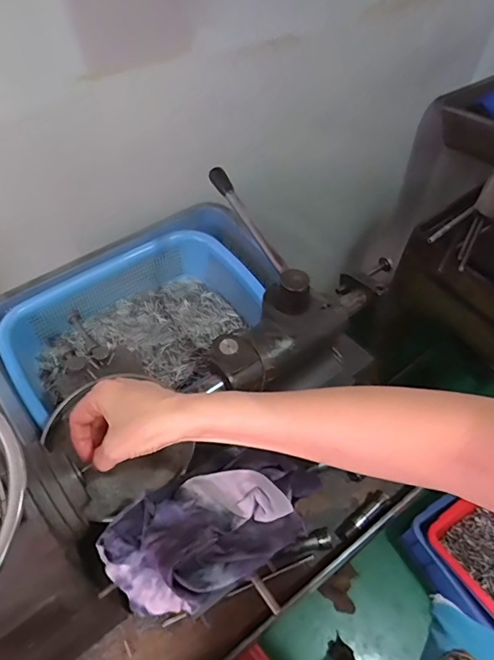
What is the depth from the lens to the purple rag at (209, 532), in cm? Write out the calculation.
Edge pixels: (120, 589), (306, 466)
Physical size parallel to the image plane: about 18.3 cm
Size in pixels = sqrt((306 - 120)^2 + (589 - 466)^2) = 223 px
Focal length: about 470 px
Depth = focal length * physical size / size in pixels = 470 * 18.3 / 223 = 38.6 cm
